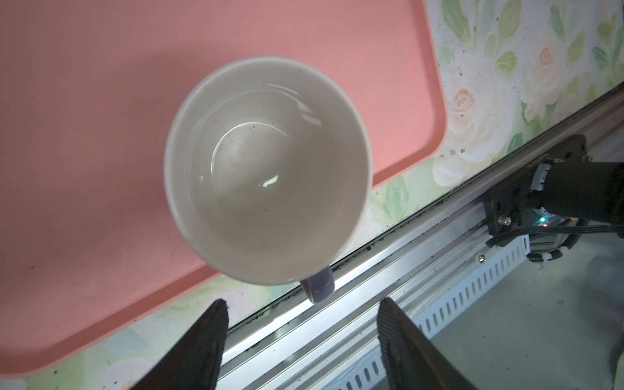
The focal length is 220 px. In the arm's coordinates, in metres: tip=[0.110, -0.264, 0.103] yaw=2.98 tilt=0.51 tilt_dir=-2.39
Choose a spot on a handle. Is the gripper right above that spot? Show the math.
Handle: at (319, 286)
Spot straight below the gripper: (266, 246)
Gap right in the picture ~ 0.016 m
Gap up in the picture ~ 0.000 m
Picture right, in the arm's axes = (cos(yaw), sin(yaw)) = (cos(2.98), sin(2.98)) = (-0.987, 0.161)
Picture up, in the arm's axes = (-sin(yaw), cos(yaw)) = (-0.161, -0.987)
Move = gap right * picture right + gap up * picture up = 0.016 * (-0.987, 0.161) + 0.000 * (-0.161, -0.987) = (-0.016, 0.003) m
New position = tip + move = (0.110, -0.264) + (-0.016, 0.003) = (0.094, -0.261) m
Length of the move = sqrt((-0.016)**2 + 0.003**2) = 0.016 m
Lined up (within 0.02 m)? 0.016 < 0.02, so yes
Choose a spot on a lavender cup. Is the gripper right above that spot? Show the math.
Lavender cup: at (267, 169)
Spot straight below the gripper: (266, 246)
Gap right in the picture ~ 0.000 m
Gap up in the picture ~ 0.059 m
Picture right, in the arm's axes = (cos(yaw), sin(yaw)) = (cos(2.98), sin(2.98)) = (-0.987, 0.161)
Picture up, in the arm's axes = (-sin(yaw), cos(yaw)) = (-0.161, -0.987)
Move = gap right * picture right + gap up * picture up = 0.000 * (-0.987, 0.161) + 0.059 * (-0.161, -0.987) = (-0.009, -0.058) m
New position = tip + move = (0.110, -0.264) + (-0.009, -0.058) = (0.101, -0.322) m
Length of the move = sqrt((-0.009)**2 + (-0.058)**2) = 0.059 m
Lined up (within 0.02 m)? 0.059 >= 0.02, so no
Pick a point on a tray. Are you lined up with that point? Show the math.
Tray: at (85, 101)
Spot straight below the gripper: (266, 246)
Gap right in the picture ~ -0.110 m
Gap up in the picture ~ 0.099 m
Picture right, in the arm's axes = (cos(yaw), sin(yaw)) = (cos(2.98), sin(2.98)) = (-0.987, 0.161)
Picture up, in the arm's axes = (-sin(yaw), cos(yaw)) = (-0.161, -0.987)
Move = gap right * picture right + gap up * picture up = -0.110 * (-0.987, 0.161) + 0.099 * (-0.161, -0.987) = (0.093, -0.115) m
New position = tip + move = (0.110, -0.264) + (0.093, -0.115) = (0.203, -0.379) m
Length of the move = sqrt(0.093**2 + (-0.115)**2) = 0.148 m
Lined up (within 0.02 m)? 0.148 >= 0.02, so no
